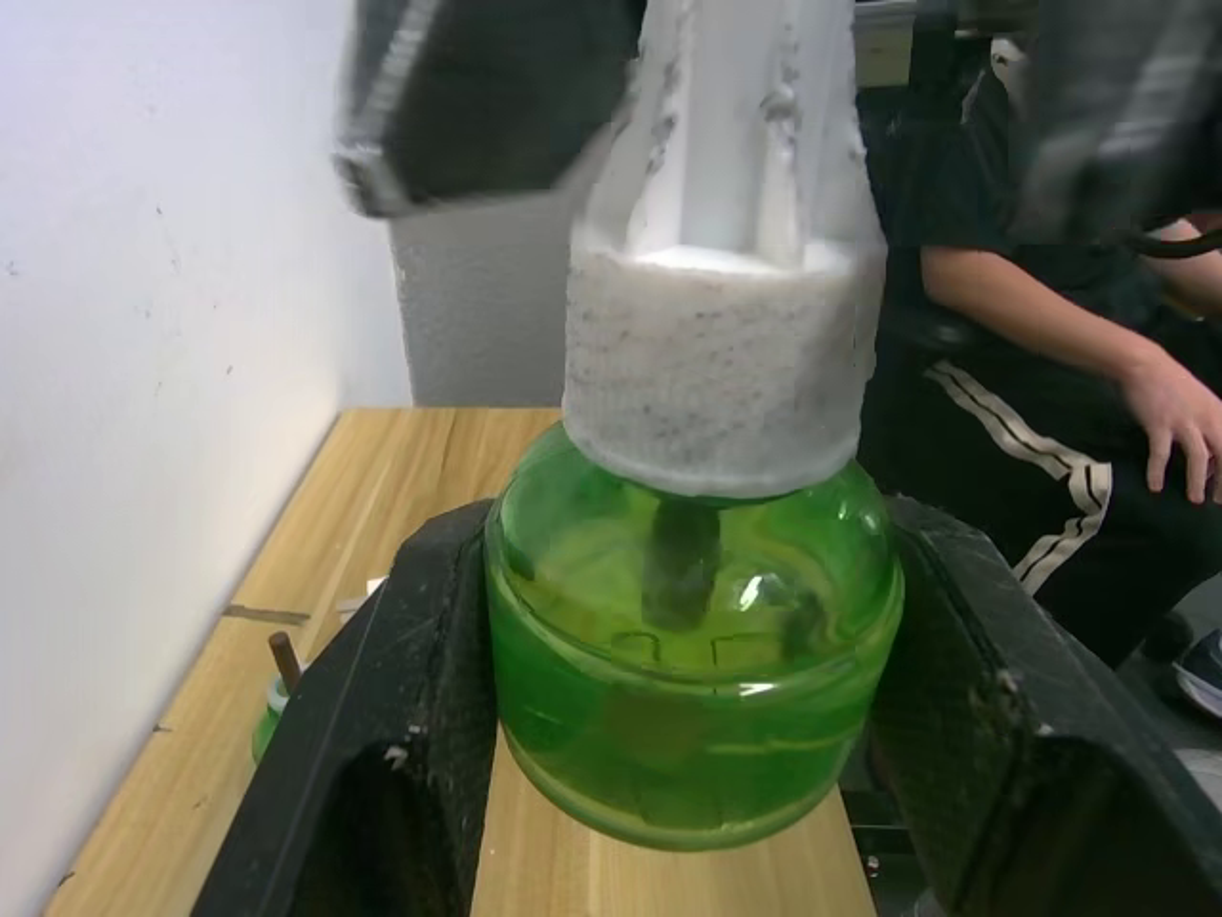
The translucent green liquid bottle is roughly thirty-six millimetres across.
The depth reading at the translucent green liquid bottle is sixty-four millimetres.
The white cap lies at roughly fifty-five millimetres from the camera.
